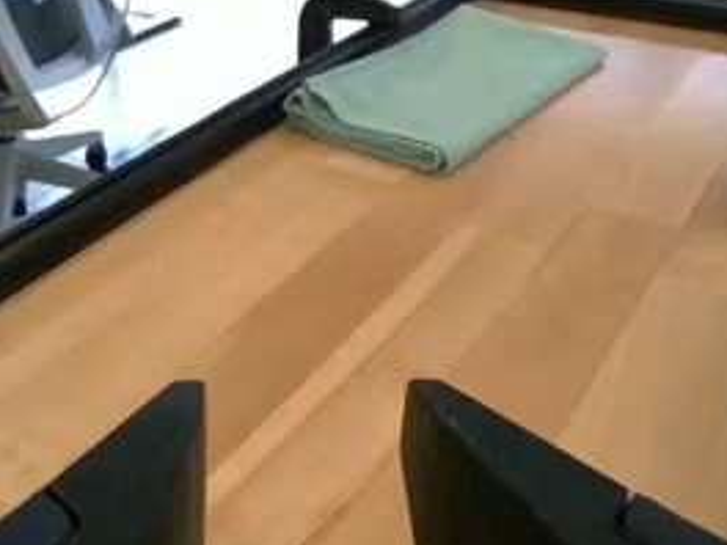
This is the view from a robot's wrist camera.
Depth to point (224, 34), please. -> 130.4 inches.
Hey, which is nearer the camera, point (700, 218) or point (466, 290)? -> Point (466, 290).
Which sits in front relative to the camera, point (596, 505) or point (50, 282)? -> Point (596, 505).
